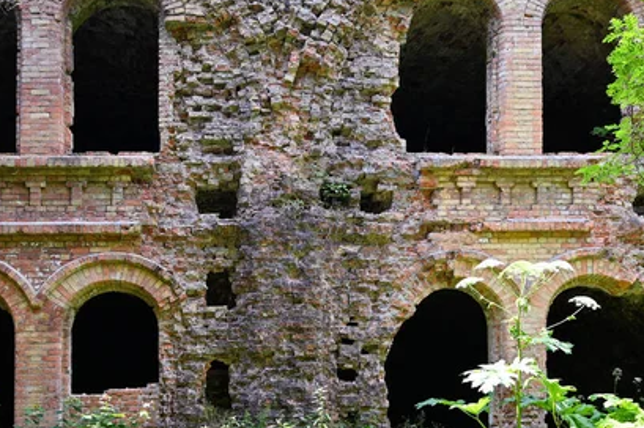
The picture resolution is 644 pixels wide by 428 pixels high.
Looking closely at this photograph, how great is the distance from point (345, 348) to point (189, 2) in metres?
4.60

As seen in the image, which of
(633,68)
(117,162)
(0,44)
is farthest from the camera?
(0,44)

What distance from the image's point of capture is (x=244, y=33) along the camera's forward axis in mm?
8605

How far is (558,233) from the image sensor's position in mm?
8942

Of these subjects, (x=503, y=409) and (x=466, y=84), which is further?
(x=466, y=84)

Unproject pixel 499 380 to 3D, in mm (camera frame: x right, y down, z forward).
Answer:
(1311, 1228, 5456)

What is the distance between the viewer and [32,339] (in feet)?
26.6

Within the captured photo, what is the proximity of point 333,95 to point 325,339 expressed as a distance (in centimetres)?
295

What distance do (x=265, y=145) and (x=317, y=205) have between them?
948 mm

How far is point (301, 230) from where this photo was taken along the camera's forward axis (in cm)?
837

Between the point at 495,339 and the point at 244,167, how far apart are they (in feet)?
12.2

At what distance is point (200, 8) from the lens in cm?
864

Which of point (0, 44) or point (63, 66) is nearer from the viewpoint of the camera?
point (63, 66)

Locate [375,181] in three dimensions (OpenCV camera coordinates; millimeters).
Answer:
(653, -400, 8879)

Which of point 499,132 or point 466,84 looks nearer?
point 499,132

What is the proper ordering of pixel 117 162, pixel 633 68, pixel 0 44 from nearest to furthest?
pixel 633 68
pixel 117 162
pixel 0 44

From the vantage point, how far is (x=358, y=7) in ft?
28.9

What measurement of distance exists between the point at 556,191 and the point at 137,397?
18.5 feet

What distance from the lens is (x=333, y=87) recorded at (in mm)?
8785

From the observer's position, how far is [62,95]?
27.8ft

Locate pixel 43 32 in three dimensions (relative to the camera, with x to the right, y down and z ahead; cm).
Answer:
(-340, -222, 848)

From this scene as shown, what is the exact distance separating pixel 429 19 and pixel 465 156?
2.62m

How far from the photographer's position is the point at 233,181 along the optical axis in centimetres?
869
